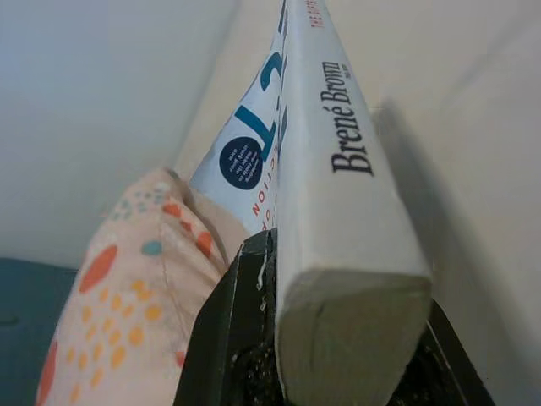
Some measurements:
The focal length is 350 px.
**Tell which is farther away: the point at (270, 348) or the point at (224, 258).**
the point at (224, 258)

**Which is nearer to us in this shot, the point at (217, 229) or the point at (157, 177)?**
the point at (217, 229)

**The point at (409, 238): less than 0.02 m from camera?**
no

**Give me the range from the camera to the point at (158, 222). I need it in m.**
0.424 m

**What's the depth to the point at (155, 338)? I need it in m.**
0.251 m

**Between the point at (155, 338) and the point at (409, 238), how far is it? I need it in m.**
0.242 m

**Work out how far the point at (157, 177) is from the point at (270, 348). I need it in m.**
0.599 m

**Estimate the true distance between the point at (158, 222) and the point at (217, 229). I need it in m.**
0.074 m

